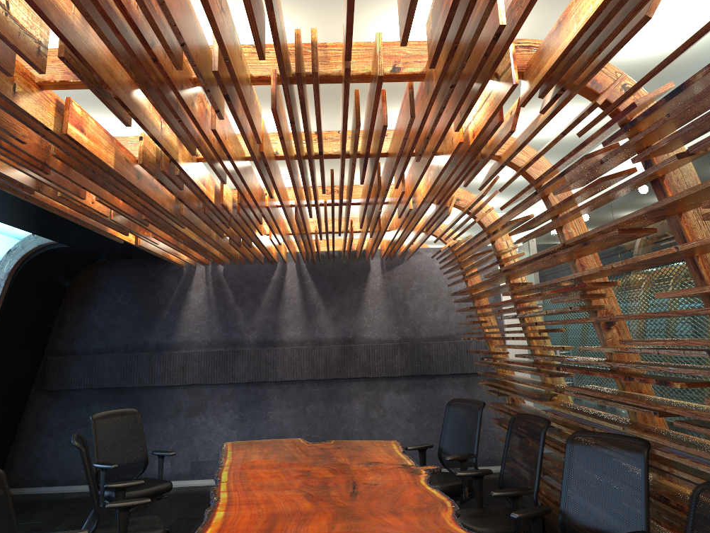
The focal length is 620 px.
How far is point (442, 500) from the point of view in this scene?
4.20 metres

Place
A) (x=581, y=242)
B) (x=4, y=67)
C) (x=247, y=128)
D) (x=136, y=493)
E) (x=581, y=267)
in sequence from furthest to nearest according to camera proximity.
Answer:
(x=136, y=493) > (x=581, y=267) > (x=581, y=242) > (x=247, y=128) > (x=4, y=67)

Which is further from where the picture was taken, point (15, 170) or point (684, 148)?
point (15, 170)

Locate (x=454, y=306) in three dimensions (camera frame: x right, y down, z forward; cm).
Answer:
(144, 57, 920)

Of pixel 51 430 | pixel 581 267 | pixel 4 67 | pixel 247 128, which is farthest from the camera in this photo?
pixel 51 430

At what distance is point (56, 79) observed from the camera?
9.54ft

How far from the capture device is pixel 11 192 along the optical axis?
4352 millimetres

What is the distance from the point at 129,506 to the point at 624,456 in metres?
3.21

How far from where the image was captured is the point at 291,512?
406cm

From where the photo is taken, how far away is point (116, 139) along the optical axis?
387 centimetres

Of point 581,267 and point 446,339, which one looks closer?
point 581,267

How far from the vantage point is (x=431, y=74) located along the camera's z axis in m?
2.81

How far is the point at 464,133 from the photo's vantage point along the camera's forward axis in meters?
3.73

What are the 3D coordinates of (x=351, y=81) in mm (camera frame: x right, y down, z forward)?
(-19, -928, 3041)

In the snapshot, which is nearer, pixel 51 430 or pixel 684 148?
pixel 684 148

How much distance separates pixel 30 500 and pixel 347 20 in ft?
27.6

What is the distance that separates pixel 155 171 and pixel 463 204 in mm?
3076

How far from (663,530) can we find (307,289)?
5.72m

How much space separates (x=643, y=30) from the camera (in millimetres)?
3575

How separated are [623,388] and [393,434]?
514 centimetres

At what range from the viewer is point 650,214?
2912 mm

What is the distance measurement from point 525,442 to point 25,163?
3.92 metres

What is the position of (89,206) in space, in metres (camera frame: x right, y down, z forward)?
(-2.10, -0.47, 4.89)
